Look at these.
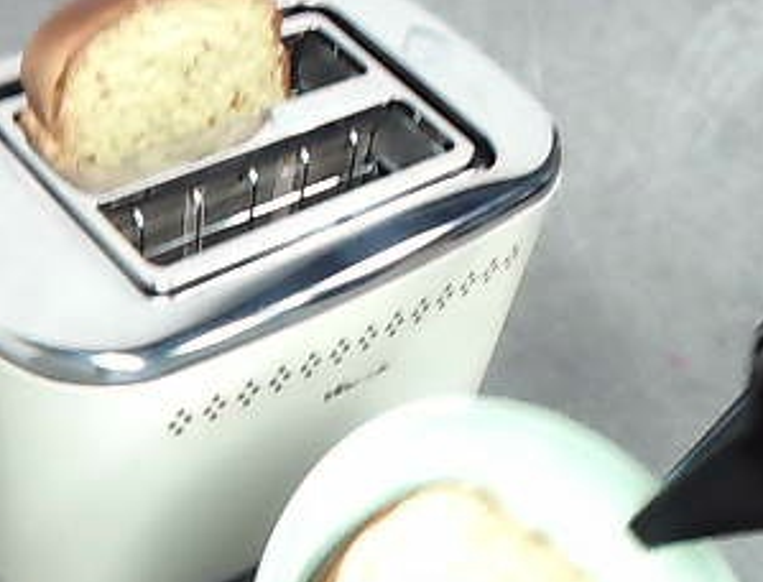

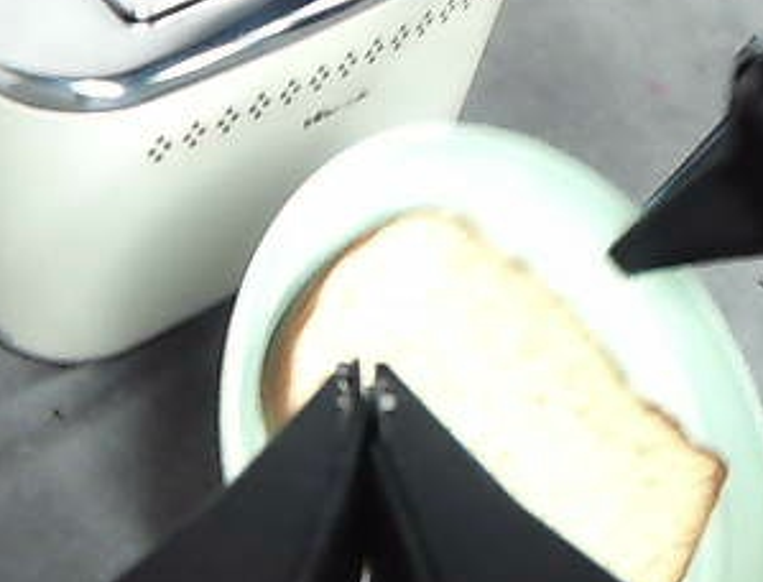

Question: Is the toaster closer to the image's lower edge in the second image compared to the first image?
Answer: no

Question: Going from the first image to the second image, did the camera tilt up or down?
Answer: down

